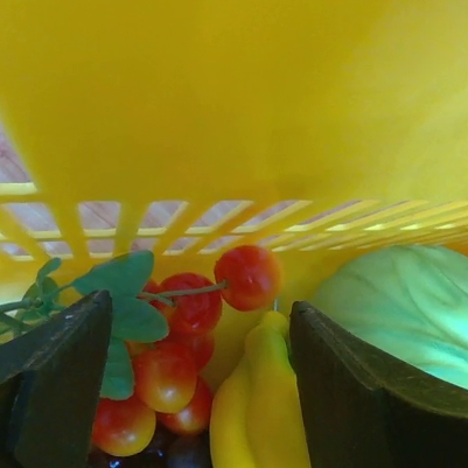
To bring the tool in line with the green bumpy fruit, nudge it right.
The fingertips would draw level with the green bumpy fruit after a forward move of 1.3 centimetres.
